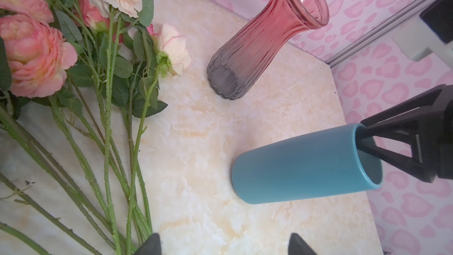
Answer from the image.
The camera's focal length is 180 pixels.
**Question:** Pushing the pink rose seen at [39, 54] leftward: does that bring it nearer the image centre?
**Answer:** No.

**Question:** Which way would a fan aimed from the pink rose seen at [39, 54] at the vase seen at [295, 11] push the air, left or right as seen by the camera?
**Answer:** Right.

